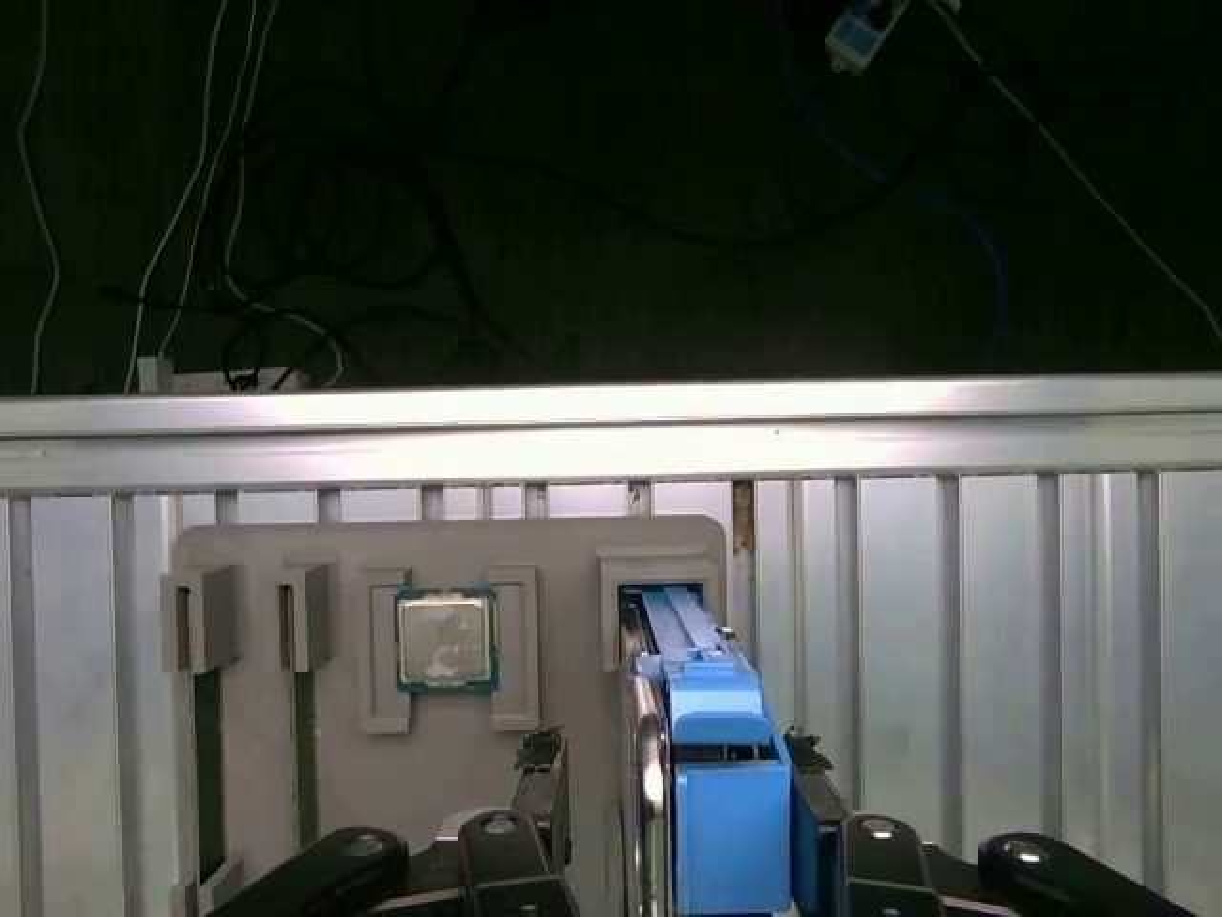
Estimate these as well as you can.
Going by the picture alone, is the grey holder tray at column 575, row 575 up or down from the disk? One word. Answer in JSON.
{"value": "up"}
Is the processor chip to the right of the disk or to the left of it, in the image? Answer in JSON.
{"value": "left"}
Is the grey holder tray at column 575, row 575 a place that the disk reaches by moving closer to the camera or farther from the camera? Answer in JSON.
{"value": "farther"}
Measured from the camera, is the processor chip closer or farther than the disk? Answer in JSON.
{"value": "farther"}
